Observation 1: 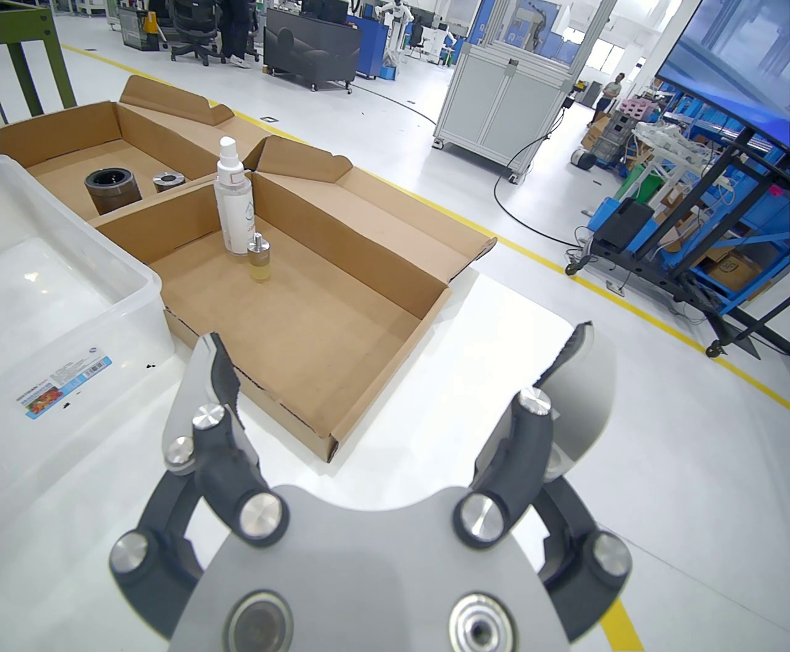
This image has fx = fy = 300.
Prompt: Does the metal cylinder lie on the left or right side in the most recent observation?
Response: Left.

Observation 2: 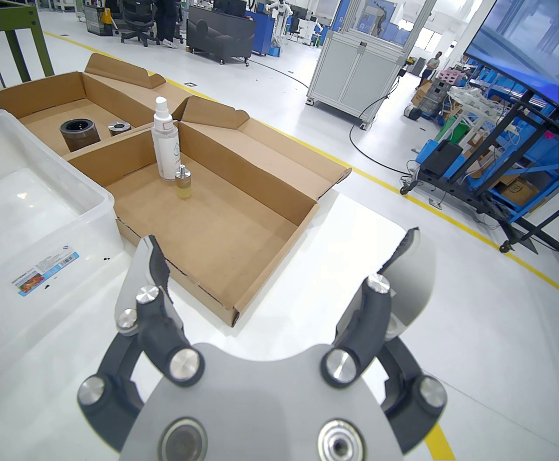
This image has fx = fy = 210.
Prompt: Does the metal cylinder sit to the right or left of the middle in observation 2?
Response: Left.

